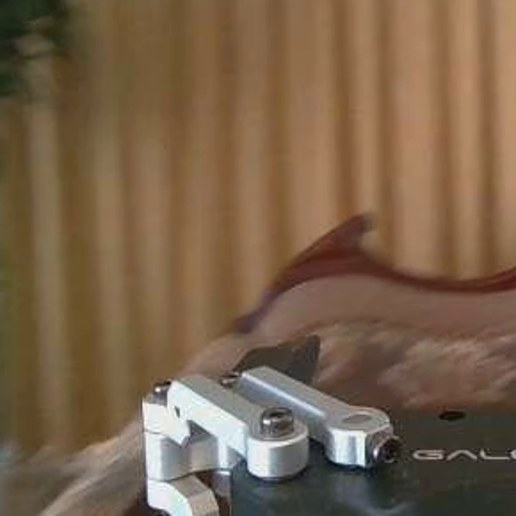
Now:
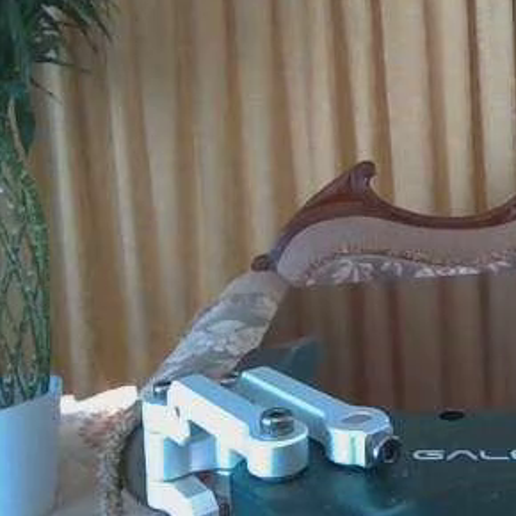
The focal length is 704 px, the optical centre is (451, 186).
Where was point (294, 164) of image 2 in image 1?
[290, 213]
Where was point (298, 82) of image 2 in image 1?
[298, 123]
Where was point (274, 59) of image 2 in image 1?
[274, 97]
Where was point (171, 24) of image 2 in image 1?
[165, 57]
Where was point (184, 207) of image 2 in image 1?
[170, 254]
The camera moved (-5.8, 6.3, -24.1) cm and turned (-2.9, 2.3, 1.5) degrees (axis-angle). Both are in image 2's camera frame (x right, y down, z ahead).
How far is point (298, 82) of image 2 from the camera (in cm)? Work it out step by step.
Same point in image 1: (298, 123)
Lens distortion: small
Without the rotation = (298, 123) rotated by (2.9, -2.3, -1.5) degrees = (265, 91)
Parallax in x = 265 - 298 = -33 px
Pixels from centre = 265 - 451 = -186 px
Depth = (focal length * move right - pixels from centre * move ahead) / parallax = (704 * (-5.8) - (-186) * (-24.1)) / (-33) = (-4083.2 - 4482.6) / (-33) = -8565.8 / (-33) = 259.6 cm
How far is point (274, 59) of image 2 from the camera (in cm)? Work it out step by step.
Same point in image 1: (274, 97)
Lens distortion: small
Without the rotation = (274, 97) rotated by (2.9, -2.3, -1.5) degrees = (239, 64)
Parallax in x = 239 - 274 = -35 px
Pixels from centre = 239 - 451 = -212 px
Depth = (focal length * move right - pixels from centre * move ahead) / parallax = (704 * (-5.8) - (-212) * (-24.1)) / (-35) = (-4083.2 - 5109.2) / (-35) = -9192.4 / (-35) = 262.6 cm
